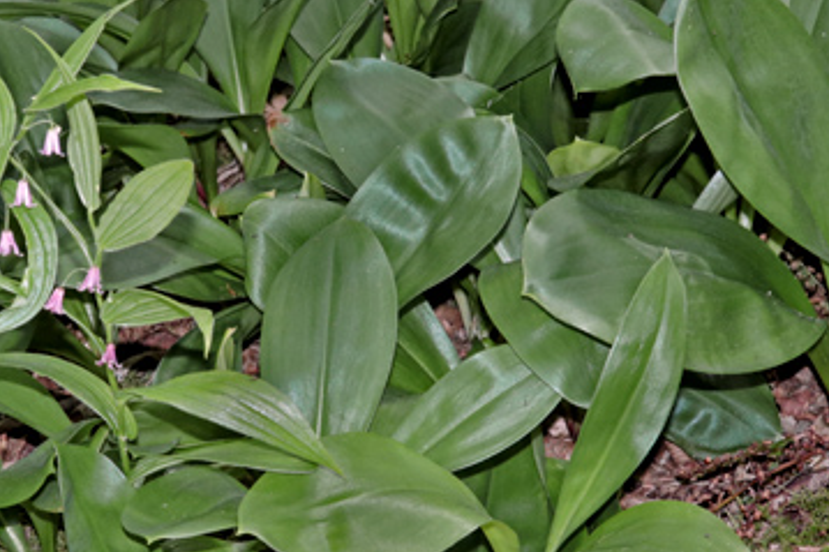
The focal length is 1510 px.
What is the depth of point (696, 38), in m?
0.955
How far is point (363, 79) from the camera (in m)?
1.054
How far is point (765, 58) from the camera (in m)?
0.973
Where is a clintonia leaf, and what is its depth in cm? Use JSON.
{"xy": [767, 109], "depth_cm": 97.6}
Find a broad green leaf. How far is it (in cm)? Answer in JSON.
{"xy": [703, 252], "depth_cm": 99.1}
